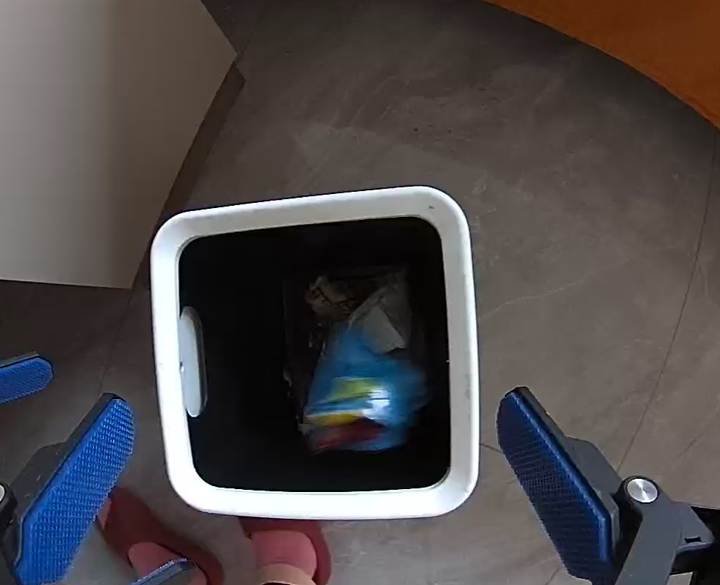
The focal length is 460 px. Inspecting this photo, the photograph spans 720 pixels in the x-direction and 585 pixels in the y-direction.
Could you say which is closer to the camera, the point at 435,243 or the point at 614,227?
the point at 435,243

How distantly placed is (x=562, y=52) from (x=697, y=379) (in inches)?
20.31

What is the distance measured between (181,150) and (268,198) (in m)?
0.14

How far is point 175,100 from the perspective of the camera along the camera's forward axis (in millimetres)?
429

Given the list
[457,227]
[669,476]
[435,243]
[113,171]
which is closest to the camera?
[457,227]

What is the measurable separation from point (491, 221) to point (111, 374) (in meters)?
0.57

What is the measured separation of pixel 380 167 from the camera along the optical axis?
571 mm

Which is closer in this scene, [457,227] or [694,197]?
[457,227]

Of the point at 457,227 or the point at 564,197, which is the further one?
the point at 564,197

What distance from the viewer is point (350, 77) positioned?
578mm

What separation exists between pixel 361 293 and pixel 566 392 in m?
0.30

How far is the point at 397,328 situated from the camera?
1.496 ft

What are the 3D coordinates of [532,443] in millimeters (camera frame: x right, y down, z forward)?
(38, 33, 90)

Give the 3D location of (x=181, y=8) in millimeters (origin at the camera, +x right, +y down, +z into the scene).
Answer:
(-171, -282, 358)

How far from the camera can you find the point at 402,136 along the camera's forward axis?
22.45 inches

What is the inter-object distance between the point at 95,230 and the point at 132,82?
0.15m

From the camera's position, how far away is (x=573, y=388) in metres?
0.54

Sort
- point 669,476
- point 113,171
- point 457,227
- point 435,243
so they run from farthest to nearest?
1. point 669,476
2. point 113,171
3. point 435,243
4. point 457,227

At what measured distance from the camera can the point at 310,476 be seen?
0.31 m

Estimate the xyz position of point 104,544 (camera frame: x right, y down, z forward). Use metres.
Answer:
(-0.410, 0.427, 0.578)

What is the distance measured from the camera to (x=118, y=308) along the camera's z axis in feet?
1.93

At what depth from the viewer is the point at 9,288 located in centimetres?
60.2

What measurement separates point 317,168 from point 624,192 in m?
0.43
